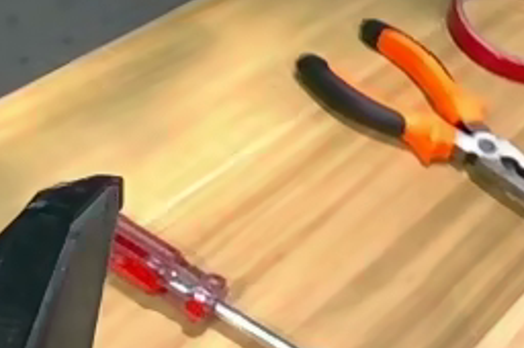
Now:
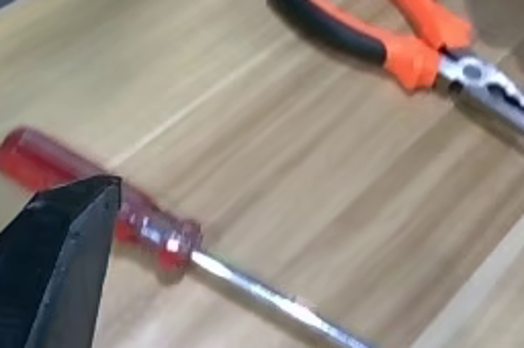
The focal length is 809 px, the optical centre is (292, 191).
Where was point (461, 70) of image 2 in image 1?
[476, 143]
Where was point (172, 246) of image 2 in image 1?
[198, 298]
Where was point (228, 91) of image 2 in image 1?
[255, 157]
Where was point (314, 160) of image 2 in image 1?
[334, 224]
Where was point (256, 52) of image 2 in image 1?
[283, 121]
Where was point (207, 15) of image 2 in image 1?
[238, 86]
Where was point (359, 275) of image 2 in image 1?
[375, 333]
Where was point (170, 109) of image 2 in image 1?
[200, 172]
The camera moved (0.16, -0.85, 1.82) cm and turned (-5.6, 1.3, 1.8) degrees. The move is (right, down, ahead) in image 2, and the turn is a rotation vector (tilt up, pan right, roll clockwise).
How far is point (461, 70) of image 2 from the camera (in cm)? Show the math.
Match in image 1: (476, 143)
Lens distortion: small
Without the rotation = (476, 143) rotated by (5.6, -1.3, -1.8) degrees = (456, 58)
Parallax in y = 58 - 70 = -12 px
Pixels from centre = 58 - 191 = -133 px
Depth = (focal length * move down - pixels from centre * move ahead) / parallax = (809 * (-0.85) - (-133) * 1.82) / (-12) = (-687.65 - (-242.06)) / (-12) = -445.59 / (-12) = 37.1 cm
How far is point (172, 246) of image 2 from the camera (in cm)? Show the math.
Match in image 1: (198, 298)
Lens distortion: small
Without the rotation = (198, 298) rotated by (5.6, -1.3, -1.8) degrees = (182, 222)
Parallax in y = 222 - 246 = -24 px
Pixels from centre = 222 - 191 = 31 px
Depth = (focal length * move down - pixels from centre * move ahead) / parallax = (809 * (-0.85) - 31 * 1.82) / (-24) = (-687.65 - 56.42) / (-24) = -744.07 / (-24) = 31.0 cm
